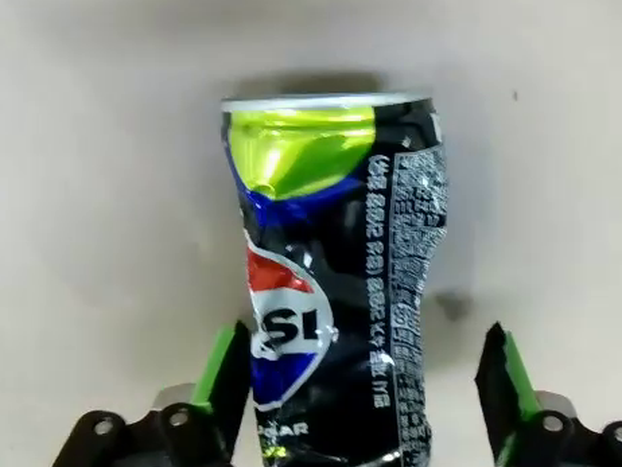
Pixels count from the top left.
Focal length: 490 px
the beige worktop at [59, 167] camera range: 13.3 centimeters
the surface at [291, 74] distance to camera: 13.2 centimeters
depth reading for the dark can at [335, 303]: 10.6 centimeters
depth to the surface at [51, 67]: 12.5 centimeters
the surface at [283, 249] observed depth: 10.2 centimeters
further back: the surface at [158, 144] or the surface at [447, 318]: the surface at [447, 318]
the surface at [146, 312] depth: 14.8 centimeters
